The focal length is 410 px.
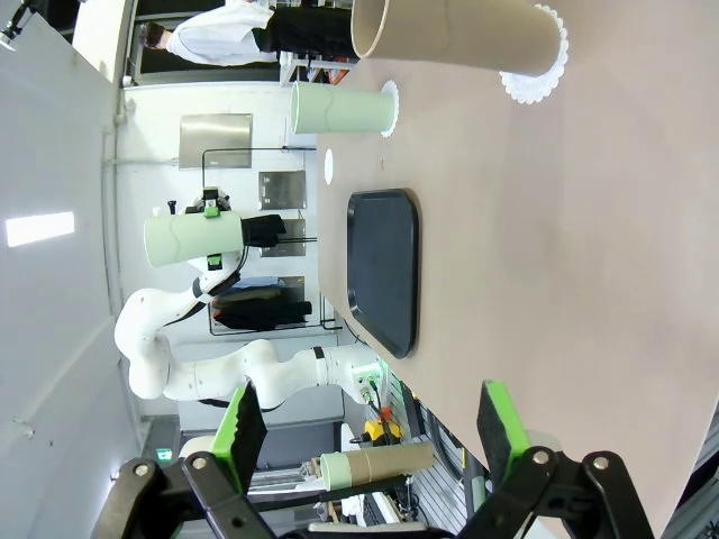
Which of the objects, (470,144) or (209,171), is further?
(209,171)

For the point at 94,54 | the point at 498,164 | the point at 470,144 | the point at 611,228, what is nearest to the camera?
the point at 611,228

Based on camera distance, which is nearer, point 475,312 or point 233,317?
point 475,312

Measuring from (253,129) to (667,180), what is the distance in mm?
4475

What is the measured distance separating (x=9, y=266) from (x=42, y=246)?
0.499m

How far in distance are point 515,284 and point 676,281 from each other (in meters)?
0.176

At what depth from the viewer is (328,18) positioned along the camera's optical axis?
210.9 centimetres

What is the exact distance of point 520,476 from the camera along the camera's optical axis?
0.090 meters

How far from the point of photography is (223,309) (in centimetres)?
427.6

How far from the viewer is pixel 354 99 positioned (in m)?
0.591

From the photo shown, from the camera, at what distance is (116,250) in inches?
150.30

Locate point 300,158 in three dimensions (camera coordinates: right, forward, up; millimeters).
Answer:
(-665, 4339, 1365)

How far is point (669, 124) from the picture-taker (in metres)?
0.192

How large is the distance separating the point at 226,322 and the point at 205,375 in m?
3.445

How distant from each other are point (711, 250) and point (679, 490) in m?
0.159

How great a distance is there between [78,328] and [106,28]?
10.189 ft

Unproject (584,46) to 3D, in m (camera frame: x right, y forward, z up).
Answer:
(0.174, 0.245, 0.183)

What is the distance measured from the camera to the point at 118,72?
345.2 cm

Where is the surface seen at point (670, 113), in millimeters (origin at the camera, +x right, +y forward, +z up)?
(197, 189, 107)

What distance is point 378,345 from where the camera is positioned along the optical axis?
0.754m

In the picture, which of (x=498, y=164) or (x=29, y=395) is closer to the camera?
(x=498, y=164)

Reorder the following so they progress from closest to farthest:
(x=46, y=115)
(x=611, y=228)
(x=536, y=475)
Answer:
(x=536, y=475)
(x=611, y=228)
(x=46, y=115)

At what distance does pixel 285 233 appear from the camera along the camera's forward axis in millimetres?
4420
